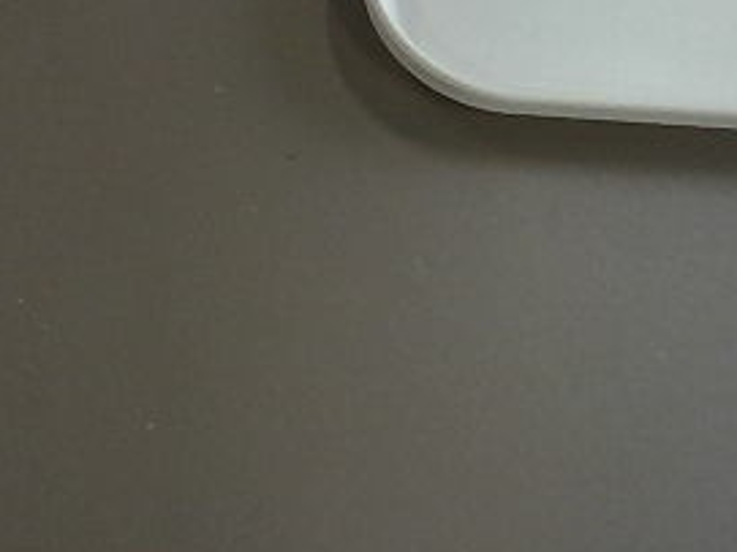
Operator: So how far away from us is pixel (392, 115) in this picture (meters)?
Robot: 0.297
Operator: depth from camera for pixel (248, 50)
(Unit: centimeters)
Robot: 29.7
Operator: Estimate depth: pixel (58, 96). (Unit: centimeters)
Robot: 28.3
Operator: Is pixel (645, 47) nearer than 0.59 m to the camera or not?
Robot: Yes
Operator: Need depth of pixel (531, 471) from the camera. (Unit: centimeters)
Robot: 26.7
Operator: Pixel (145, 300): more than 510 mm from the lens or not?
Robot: No
